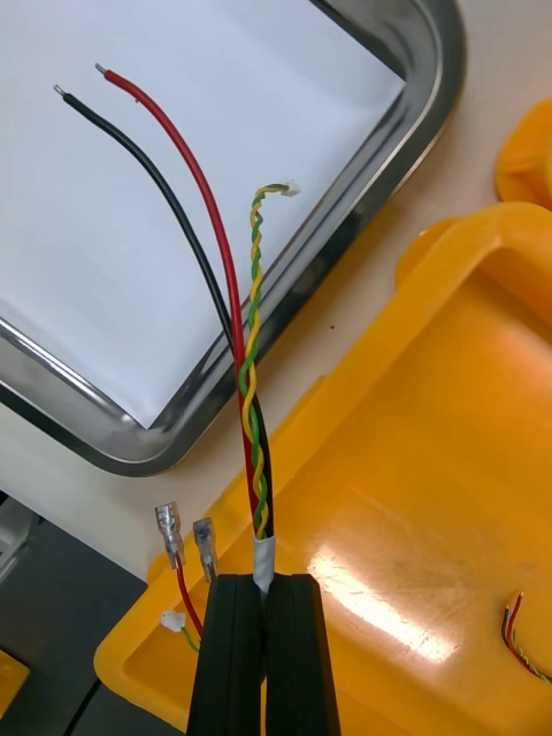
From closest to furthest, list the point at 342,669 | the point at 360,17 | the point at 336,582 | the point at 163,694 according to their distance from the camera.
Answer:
the point at 360,17, the point at 163,694, the point at 336,582, the point at 342,669

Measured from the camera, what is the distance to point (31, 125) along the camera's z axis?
21.5cm

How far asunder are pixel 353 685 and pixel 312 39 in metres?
0.38

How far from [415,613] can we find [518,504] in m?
0.10

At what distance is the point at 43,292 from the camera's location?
24.2cm

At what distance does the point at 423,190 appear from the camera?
20.8cm

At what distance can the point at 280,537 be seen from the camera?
0.28 meters

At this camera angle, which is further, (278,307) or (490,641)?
(490,641)

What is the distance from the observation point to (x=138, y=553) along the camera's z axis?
29.9cm

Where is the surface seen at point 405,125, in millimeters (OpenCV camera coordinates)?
(55, -96, 178)

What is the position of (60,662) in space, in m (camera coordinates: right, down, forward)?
(-0.639, 0.917, 1.392)

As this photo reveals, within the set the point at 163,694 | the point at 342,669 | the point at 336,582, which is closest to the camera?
the point at 163,694

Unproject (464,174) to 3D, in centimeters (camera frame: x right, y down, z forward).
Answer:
(9.0, -8.8, 20.4)

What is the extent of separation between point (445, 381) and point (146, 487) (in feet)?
0.60

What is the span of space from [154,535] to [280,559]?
8.2 centimetres

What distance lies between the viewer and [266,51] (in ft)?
0.64

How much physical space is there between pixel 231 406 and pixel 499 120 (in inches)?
7.36

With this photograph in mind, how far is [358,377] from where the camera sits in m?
0.17

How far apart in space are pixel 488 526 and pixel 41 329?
275 mm

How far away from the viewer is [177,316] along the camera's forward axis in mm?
238

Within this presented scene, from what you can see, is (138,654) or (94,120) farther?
(138,654)

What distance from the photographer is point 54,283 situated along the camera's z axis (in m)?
0.24

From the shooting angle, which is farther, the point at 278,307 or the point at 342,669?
the point at 342,669
